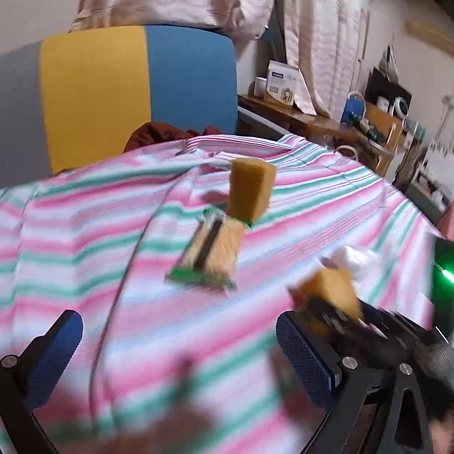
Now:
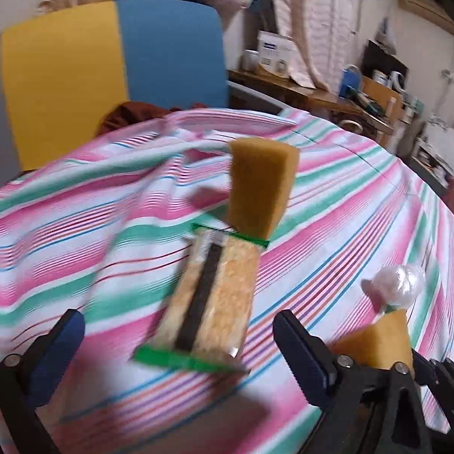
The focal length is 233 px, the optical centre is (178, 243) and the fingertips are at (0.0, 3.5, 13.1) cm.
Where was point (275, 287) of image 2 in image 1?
[254, 251]
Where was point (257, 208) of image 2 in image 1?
[245, 203]
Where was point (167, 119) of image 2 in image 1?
[187, 140]
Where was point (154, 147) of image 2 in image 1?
[178, 160]
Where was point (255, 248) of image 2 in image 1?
[242, 225]
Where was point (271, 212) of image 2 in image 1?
[254, 207]
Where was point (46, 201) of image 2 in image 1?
[101, 188]
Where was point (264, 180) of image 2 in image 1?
[250, 186]
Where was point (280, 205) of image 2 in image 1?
[261, 203]
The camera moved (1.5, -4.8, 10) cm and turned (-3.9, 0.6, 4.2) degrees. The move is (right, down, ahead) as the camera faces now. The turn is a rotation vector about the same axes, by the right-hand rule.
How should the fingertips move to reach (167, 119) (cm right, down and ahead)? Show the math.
Match in image 1: (187, 140)
Lens distortion: too large to triangulate
Depth: about 25.2 cm
Right of the camera: about -1.3 cm
Down from the camera: about -15.0 cm
Offset = (right, down, depth) - fingertips = (-1.3, -15.0, 25.2) - (0.0, 3.5, 13.1) = (-1.3, -18.5, 12.1) cm
Between the fingers? no
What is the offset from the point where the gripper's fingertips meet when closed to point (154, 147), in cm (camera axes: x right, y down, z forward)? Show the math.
Match in image 1: (178, 160)
Lens distortion: too large to triangulate
Depth: about 22.6 cm
Right of the camera: about -2.5 cm
Down from the camera: about -9.9 cm
Offset = (right, down, depth) - fingertips = (-2.5, -9.9, 22.6) - (0.0, 3.5, 13.1) = (-2.5, -13.4, 9.5) cm
Between the fingers? no
